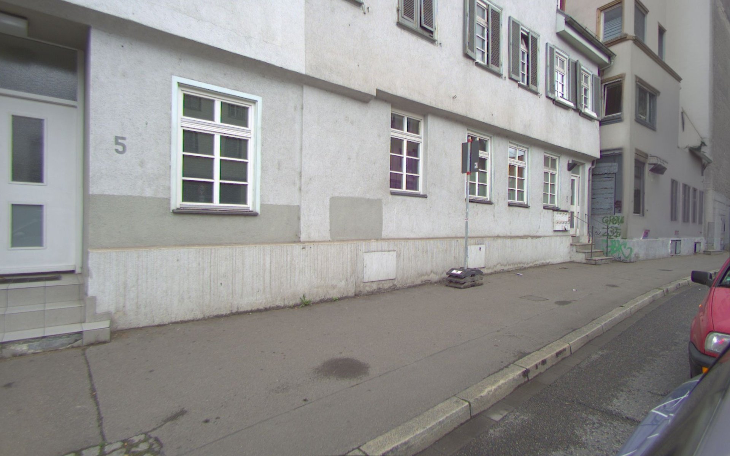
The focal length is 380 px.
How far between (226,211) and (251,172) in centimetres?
73

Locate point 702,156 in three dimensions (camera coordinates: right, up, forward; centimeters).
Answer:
(1396, 263, 1541)

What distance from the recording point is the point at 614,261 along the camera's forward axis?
12.7 meters

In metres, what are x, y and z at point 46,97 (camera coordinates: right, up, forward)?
(-3.93, 1.53, 4.73)

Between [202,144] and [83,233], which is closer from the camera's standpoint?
[83,233]

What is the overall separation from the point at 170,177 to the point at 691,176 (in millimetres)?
18816

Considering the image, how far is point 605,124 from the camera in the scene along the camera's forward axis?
14.0m

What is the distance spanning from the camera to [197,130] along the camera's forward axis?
201 inches

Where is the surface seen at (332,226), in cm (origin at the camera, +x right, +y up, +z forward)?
(-46, -5, 641)

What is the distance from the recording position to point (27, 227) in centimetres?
471

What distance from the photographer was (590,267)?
10.9 metres

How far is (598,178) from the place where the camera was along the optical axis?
14352mm

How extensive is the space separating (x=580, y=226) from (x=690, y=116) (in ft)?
24.5

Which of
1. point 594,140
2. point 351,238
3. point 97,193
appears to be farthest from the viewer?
point 594,140

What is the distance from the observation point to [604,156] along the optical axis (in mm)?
14046

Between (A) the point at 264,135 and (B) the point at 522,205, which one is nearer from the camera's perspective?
(A) the point at 264,135

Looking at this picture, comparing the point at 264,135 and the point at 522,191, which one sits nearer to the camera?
the point at 264,135

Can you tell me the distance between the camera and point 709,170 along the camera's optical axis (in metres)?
16.0

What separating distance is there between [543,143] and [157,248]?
10.7 metres

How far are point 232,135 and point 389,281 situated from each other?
3715 millimetres

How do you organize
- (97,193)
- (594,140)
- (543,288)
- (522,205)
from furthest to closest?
(594,140) → (522,205) → (543,288) → (97,193)

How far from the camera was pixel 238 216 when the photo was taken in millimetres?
5406

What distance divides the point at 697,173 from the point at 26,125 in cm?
2182
